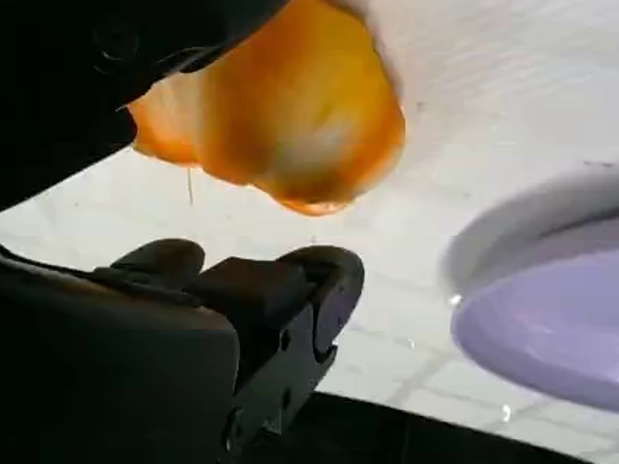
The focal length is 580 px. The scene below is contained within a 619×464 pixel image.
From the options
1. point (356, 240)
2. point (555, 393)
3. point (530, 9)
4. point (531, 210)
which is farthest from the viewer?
point (555, 393)

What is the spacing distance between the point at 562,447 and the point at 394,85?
451mm

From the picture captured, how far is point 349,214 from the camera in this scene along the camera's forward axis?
26.2 centimetres

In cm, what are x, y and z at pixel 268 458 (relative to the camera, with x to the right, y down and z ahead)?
(-6.3, 34.0, 87.8)

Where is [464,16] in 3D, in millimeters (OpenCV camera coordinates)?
(42, -59, 157)

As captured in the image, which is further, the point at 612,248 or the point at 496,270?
the point at 496,270

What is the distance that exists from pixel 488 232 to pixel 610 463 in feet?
1.28

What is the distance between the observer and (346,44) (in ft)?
0.50

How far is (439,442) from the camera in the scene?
3.002ft

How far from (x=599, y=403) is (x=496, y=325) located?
0.08m

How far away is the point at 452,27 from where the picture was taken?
0.16 m

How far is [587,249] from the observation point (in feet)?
0.66

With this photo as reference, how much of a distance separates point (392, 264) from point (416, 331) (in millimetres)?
89

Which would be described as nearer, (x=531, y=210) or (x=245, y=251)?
(x=531, y=210)

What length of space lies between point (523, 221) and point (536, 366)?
0.400ft

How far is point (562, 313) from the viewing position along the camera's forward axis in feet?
0.98

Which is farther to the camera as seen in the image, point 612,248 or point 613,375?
point 613,375

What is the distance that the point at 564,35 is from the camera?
0.16m

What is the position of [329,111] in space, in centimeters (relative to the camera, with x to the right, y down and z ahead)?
(0.5, -3.3, 15.5)

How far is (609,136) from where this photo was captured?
0.616ft

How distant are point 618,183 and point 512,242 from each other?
0.183 feet

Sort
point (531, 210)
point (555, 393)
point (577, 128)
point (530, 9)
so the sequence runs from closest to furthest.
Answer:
point (530, 9) → point (577, 128) → point (531, 210) → point (555, 393)

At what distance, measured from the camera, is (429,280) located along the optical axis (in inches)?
11.99
